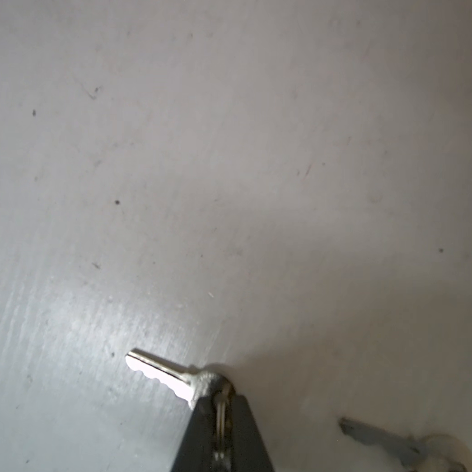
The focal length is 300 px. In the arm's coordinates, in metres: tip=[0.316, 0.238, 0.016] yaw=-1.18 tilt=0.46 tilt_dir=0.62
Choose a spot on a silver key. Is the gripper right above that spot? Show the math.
Silver key: pixel (159, 375)
Going straight down, the gripper lands at: (221, 398)
Gap right in the image ≈ -0.021 m
Gap up in the image ≈ 0.007 m
Image right, in the arm's axes = (cos(yaw), sin(yaw)) = (cos(-1.18), sin(-1.18)) = (0.381, -0.925)
Image up, in the arm's axes = (-sin(yaw), cos(yaw)) = (0.925, 0.381)
Move = gap right · image right + gap up · image up = -0.021 · (0.381, -0.925) + 0.007 · (0.925, 0.381) = (-0.002, 0.022) m
Goal = tip + move = (0.316, 0.238) + (-0.002, 0.022) = (0.314, 0.260) m
Length of the move = √((-0.002)² + 0.022²) = 0.022 m
Lined up (within 0.02 m)? 0.022 ≥ 0.02, so no
